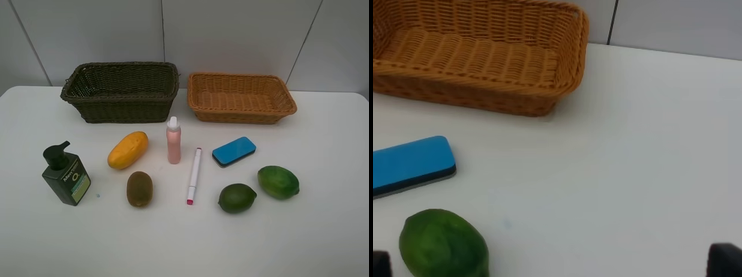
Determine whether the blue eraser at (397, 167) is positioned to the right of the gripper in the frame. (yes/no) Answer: No
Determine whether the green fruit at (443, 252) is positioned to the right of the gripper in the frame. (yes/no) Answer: No
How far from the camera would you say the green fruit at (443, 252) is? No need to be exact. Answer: 0.36 m
